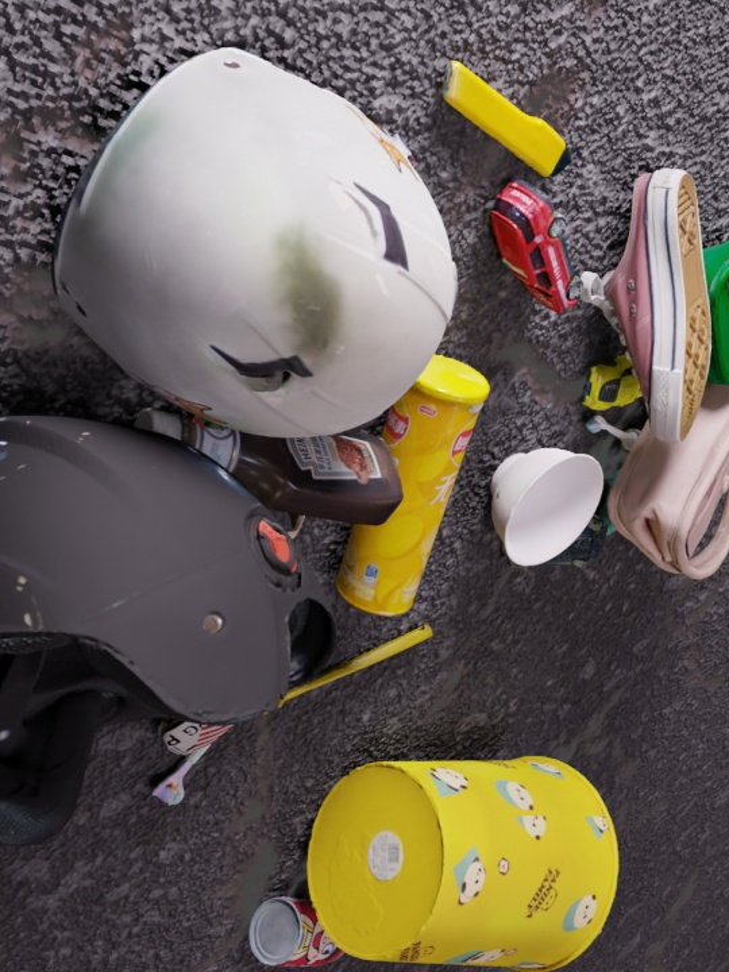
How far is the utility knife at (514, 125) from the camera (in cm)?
90.2
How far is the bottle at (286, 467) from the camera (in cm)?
88.0
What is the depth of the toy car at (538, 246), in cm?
97.1
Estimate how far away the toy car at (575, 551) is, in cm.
123.2
